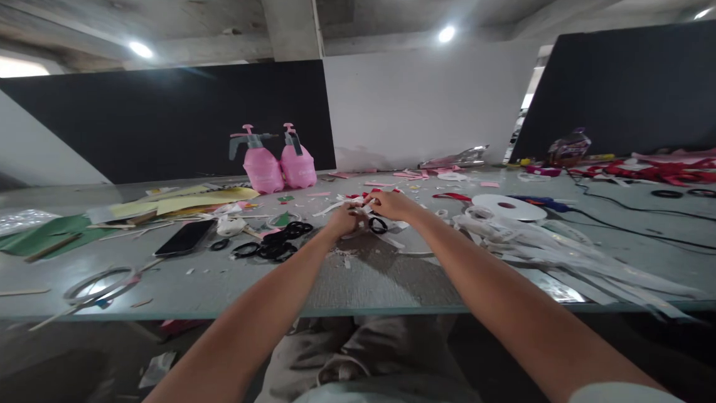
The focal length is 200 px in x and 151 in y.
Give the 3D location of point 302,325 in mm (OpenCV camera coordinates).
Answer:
(-117, 346, 421)

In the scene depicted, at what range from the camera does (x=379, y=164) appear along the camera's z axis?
0.971 meters

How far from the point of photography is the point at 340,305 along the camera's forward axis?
0.286m

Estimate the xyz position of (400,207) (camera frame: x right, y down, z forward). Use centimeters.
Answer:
(7.9, 1.4, 38.3)

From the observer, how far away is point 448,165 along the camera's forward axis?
3.229ft

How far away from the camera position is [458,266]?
0.963 ft

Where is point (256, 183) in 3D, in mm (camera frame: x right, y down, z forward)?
(-370, -86, 697)

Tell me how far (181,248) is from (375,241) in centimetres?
42.1

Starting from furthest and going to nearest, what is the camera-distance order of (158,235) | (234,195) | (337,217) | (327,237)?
(234,195) → (158,235) → (337,217) → (327,237)

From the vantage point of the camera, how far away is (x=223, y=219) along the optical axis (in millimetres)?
526

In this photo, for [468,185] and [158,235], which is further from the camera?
[468,185]

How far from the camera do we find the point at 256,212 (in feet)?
1.932

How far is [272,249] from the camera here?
0.393 m

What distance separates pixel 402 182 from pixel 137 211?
0.938 meters

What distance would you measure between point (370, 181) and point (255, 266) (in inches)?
23.18

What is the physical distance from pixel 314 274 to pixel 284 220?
0.905 feet

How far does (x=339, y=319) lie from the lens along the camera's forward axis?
1.522ft

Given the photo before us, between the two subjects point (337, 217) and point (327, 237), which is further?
point (337, 217)

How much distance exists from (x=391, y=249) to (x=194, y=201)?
0.713m

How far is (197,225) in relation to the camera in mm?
507

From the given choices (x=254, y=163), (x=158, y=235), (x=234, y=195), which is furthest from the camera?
(x=234, y=195)

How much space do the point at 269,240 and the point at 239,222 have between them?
0.136 metres
